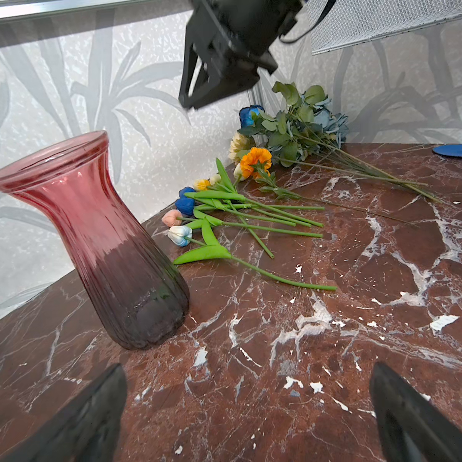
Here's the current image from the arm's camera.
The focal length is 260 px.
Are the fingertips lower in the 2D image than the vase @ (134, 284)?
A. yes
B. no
A. yes
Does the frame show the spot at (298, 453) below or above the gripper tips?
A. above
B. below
B. below
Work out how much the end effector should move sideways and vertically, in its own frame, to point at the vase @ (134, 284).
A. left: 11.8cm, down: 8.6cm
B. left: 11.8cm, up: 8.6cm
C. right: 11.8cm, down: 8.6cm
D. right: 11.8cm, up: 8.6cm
A. left: 11.8cm, down: 8.6cm
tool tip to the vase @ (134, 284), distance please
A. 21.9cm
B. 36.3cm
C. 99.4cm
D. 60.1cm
A. 21.9cm
